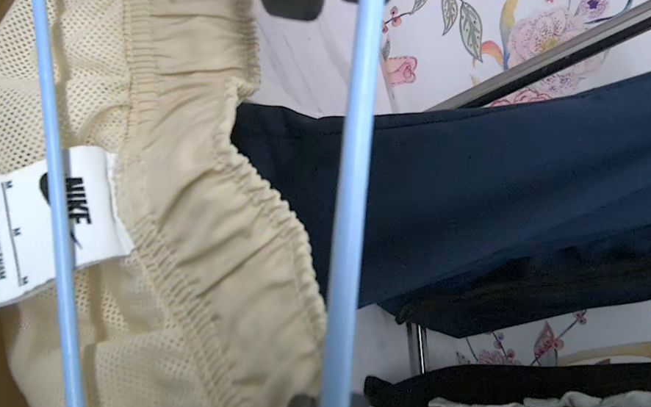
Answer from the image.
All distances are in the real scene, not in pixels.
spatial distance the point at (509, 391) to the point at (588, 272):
11.7 centimeters
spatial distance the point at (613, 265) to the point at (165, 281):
37.5 centimeters
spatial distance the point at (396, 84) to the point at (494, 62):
16.4 centimeters
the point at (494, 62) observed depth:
68.5 centimeters
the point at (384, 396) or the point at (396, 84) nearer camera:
the point at (384, 396)
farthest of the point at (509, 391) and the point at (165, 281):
the point at (509, 391)
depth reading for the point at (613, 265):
39.3 centimeters
